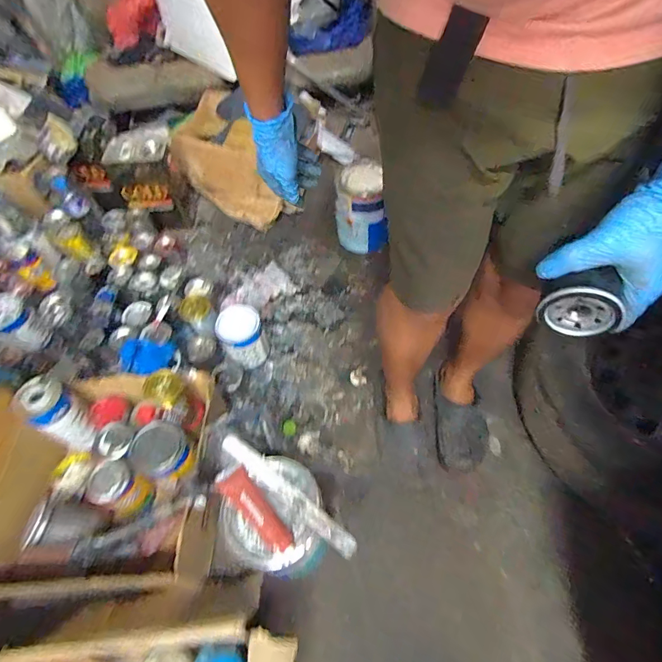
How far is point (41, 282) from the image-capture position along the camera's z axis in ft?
3.727

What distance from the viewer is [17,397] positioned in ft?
2.496

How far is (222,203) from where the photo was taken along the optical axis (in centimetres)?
131.2

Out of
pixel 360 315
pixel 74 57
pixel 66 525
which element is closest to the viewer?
pixel 66 525

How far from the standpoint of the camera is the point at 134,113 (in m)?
1.514

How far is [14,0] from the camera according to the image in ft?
4.850

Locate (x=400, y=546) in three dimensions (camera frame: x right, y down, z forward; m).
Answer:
(0.139, 0.432, 0.776)

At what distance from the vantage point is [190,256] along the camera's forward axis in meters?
1.237

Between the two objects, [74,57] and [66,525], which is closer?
[66,525]

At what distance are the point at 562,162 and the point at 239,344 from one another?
2.389 feet

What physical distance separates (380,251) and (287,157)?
669mm

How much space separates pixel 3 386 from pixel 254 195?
856mm

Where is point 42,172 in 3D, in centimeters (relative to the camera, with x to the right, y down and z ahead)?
(-83.5, -45.7, 122.3)

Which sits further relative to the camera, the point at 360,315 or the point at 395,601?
the point at 360,315

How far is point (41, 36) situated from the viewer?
1.527 meters

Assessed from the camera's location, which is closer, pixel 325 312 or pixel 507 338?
pixel 507 338

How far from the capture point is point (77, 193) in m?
1.202

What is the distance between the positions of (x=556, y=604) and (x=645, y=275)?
68.2cm

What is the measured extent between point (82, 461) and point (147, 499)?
0.586 ft

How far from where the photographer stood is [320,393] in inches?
38.42

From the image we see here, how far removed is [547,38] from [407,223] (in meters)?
0.198

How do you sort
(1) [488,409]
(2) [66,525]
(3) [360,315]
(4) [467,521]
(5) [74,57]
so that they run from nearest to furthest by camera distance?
1. (2) [66,525]
2. (4) [467,521]
3. (1) [488,409]
4. (3) [360,315]
5. (5) [74,57]

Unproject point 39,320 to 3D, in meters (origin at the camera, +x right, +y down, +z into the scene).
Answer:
(-0.731, -0.024, 1.043)
